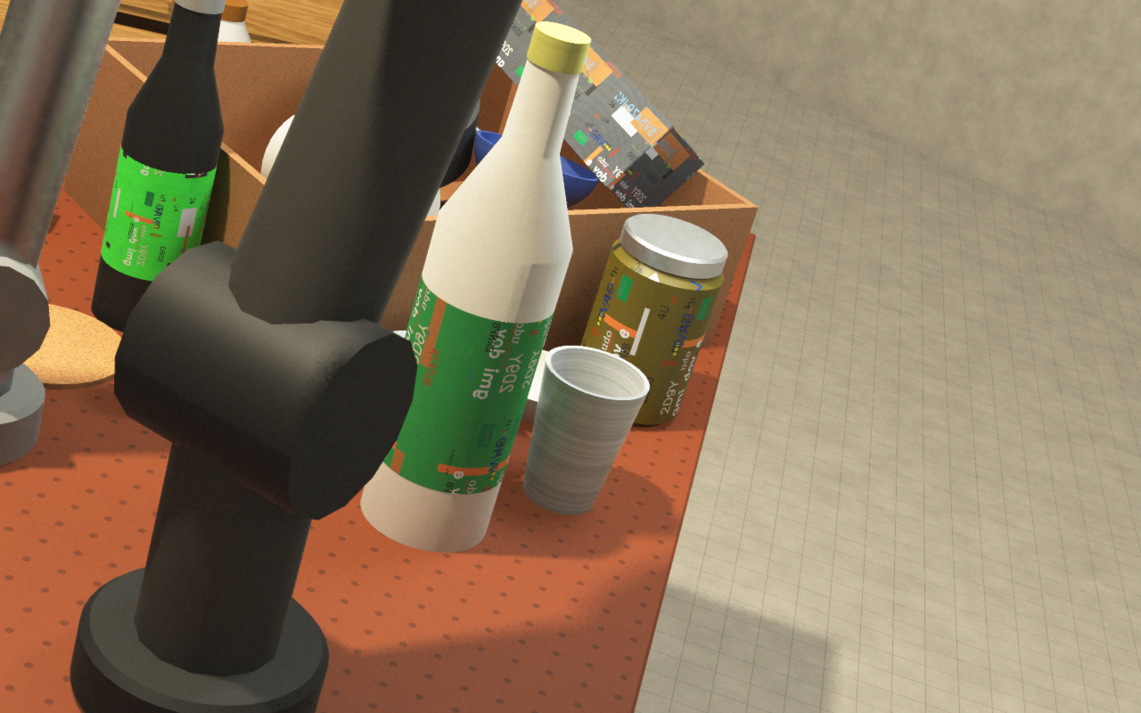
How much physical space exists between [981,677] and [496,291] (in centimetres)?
153.9

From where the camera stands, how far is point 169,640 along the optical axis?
31.73 inches

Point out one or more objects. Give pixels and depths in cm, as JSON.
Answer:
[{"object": "jar", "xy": [658, 306], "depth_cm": 118.7}, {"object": "cup", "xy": [579, 426], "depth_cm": 106.6}]

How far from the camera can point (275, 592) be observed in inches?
31.72

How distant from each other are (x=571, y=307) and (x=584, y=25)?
11.388 feet

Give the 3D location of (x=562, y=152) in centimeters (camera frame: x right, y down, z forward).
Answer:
(-0.6, -17.0, 149.2)

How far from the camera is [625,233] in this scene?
3.930ft

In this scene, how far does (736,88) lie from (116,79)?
338.3 cm

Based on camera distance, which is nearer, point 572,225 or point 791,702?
point 572,225

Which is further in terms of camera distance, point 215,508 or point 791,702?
point 791,702

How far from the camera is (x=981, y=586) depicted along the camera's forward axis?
2.527 m

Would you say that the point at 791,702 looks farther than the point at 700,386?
Yes

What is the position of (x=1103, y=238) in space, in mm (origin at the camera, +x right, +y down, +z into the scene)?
(1260, -279, 4241)

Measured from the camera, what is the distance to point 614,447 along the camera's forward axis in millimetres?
1084

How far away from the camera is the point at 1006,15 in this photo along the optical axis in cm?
427.7

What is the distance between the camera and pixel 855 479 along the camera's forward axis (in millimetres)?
2720

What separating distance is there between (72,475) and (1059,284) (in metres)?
3.148

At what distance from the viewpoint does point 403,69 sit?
733 millimetres
